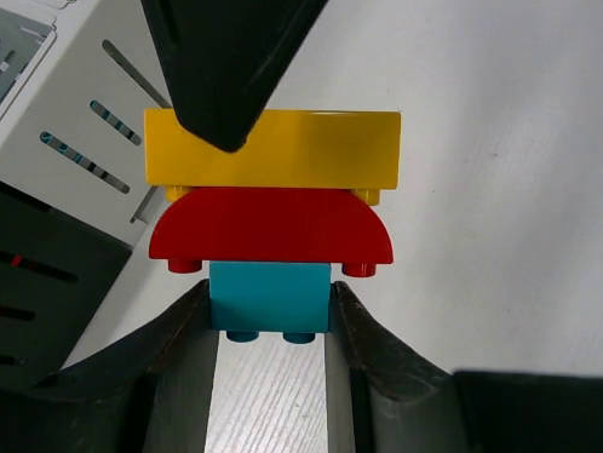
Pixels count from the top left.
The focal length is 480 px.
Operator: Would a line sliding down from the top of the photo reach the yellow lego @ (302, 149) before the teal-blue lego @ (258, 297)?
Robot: yes
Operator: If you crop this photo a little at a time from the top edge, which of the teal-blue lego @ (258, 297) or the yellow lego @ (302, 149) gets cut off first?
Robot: the yellow lego
